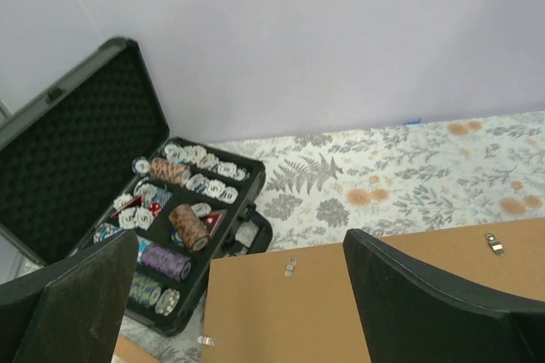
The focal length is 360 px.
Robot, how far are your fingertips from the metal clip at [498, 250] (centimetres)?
29.3 cm, roughly.
